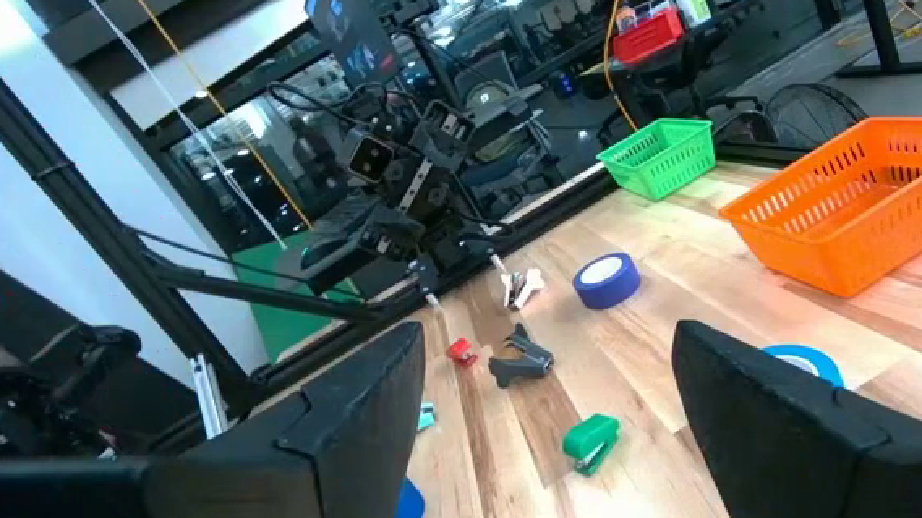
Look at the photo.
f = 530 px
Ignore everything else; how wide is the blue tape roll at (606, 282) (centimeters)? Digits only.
6.0

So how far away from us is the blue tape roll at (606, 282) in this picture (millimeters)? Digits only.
490

